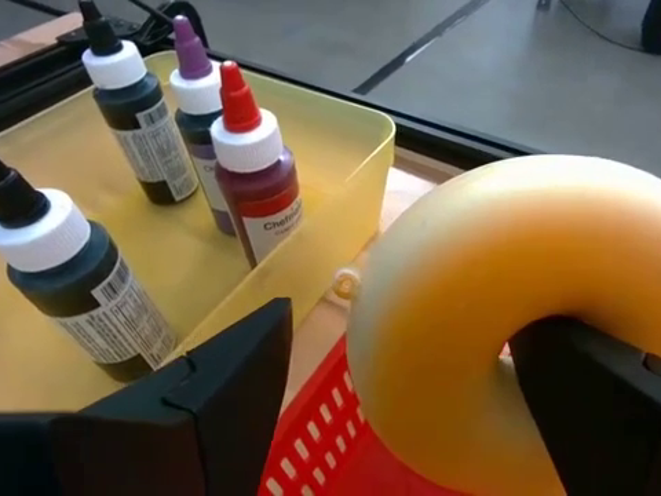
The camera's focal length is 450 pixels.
* **the glazed donut near column 536, row 276 distance from viewpoint:** 0.08 metres.
* **range offset point column 548, row 145 behind point column 223, row 77:** 1.44 metres.
* **point column 551, row 309 distance to camera:** 0.08 metres.
